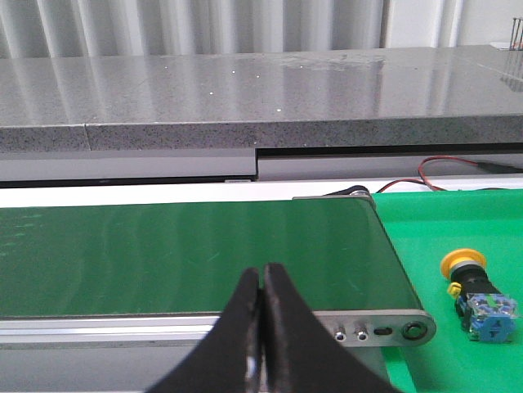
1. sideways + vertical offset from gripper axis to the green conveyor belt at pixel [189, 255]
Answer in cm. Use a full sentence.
To line the gripper up with the green conveyor belt at pixel [189, 255] in its own frame, it should move 6.0 cm left and 9.2 cm down.
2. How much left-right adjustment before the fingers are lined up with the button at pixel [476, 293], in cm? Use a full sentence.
The arm's lateral step to align the jaws with the button at pixel [476, 293] is 16.7 cm right.
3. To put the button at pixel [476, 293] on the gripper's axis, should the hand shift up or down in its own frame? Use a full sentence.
To aim directly at the button at pixel [476, 293], the end effector must shift, in its own frame, down.
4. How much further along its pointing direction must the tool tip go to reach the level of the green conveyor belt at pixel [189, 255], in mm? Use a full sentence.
Projected onto the approach axis, the distance from the fingertips to the green conveyor belt at pixel [189, 255] comes to 182 mm.
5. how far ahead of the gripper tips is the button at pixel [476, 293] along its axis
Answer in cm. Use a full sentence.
Along the gripper's pointing direction, the button at pixel [476, 293] lies ahead of the fingertips by 17.4 cm.
